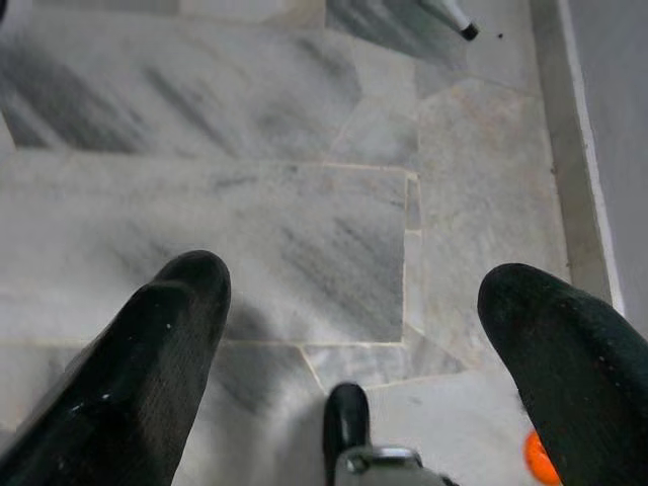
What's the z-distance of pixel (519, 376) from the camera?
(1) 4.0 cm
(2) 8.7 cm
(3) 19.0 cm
(2) 8.7 cm
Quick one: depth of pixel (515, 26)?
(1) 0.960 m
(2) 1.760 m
(1) 0.960 m
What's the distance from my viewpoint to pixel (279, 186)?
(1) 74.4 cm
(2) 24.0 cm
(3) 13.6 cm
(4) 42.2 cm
(1) 74.4 cm
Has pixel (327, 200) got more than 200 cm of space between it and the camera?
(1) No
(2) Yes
(1) No
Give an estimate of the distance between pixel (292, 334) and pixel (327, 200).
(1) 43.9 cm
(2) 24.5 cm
(2) 24.5 cm
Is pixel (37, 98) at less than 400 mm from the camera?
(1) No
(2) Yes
(1) No
